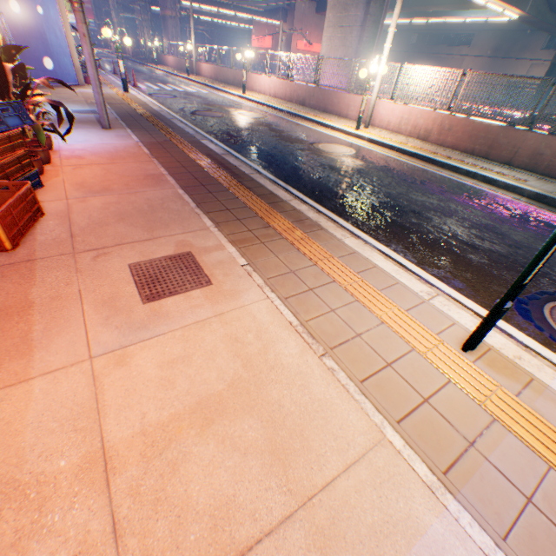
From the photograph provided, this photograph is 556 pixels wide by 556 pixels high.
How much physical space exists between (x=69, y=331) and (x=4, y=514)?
3.82 feet

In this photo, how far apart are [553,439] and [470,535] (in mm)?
1016

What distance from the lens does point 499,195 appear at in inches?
275

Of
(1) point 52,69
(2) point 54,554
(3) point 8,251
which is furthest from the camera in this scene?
(1) point 52,69

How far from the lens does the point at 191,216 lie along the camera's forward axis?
391 centimetres

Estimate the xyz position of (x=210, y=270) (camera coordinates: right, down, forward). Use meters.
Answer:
(-0.72, -0.08, 2.99)

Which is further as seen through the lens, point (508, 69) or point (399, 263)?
point (508, 69)

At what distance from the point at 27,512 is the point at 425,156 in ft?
35.2

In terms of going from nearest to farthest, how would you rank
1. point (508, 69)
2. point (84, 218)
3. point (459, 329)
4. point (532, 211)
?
1. point (459, 329)
2. point (84, 218)
3. point (532, 211)
4. point (508, 69)

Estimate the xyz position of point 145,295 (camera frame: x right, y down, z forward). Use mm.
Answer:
(-1231, 166, 2584)

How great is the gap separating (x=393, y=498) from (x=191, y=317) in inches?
73.9

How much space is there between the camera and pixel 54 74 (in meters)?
11.3

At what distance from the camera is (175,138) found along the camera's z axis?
7211 millimetres

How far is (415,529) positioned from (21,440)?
221 centimetres

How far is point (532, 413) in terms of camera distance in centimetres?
204

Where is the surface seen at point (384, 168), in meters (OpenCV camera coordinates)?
(3.04, -3.14, 7.94)

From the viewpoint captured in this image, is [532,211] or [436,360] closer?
[436,360]

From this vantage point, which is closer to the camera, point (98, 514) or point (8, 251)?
point (98, 514)

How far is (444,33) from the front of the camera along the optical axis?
45469 mm

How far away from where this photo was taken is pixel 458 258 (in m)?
4.21

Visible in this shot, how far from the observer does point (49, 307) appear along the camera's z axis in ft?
7.70

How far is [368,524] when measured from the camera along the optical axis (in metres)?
1.44

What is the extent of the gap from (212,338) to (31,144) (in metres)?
5.33
